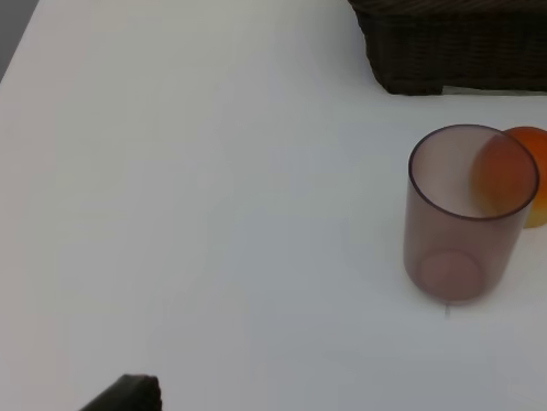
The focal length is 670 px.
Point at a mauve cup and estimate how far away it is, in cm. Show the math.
Pixel: (473, 176)
Opposite edges: (426, 292), (491, 129)
Size in pixels = √((491 − 426)² + (292 − 129)²) = 175 px
True size ≈ 10.7 cm
Distance = focal length × true size ÷ size in pixels = 670 × 10.7 ÷ 175 = 41.0 cm
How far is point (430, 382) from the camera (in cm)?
39.7
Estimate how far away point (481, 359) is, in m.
0.406
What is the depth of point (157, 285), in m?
0.439
